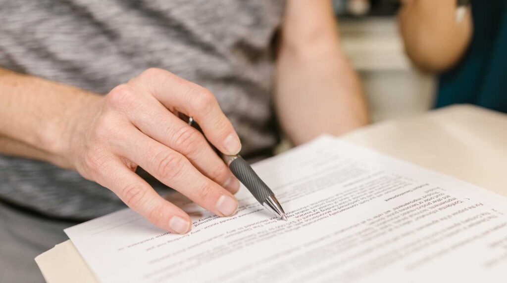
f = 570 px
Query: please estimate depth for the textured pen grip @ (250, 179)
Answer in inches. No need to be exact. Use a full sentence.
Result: The textured pen grip @ (250, 179) is at a depth of 17 in.
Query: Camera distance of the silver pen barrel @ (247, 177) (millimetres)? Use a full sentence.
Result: The camera is separated from the silver pen barrel @ (247, 177) by 423 mm.
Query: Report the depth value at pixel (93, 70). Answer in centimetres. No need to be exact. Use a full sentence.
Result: Seen from the camera, pixel (93, 70) lies at a depth of 55 cm.
